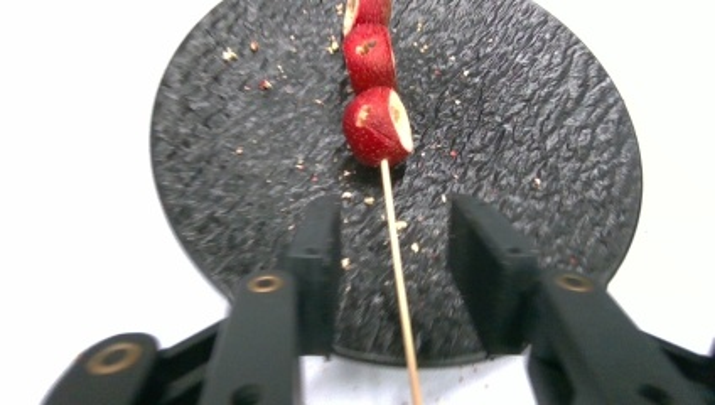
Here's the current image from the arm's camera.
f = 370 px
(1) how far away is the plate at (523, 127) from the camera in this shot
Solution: Approximately 17.3 centimetres.
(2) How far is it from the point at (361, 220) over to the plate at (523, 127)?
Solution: Approximately 9.2 centimetres.
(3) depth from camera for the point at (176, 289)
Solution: Approximately 14.0 centimetres.
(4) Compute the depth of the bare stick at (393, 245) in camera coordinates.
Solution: Approximately 13.8 centimetres.
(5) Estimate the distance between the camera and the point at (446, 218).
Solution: Approximately 15.1 centimetres.
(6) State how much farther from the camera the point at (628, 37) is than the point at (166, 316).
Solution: Approximately 8.8 centimetres.
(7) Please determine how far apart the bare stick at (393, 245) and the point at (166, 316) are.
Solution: Approximately 8.9 centimetres.
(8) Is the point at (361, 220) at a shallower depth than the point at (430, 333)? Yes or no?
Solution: No.
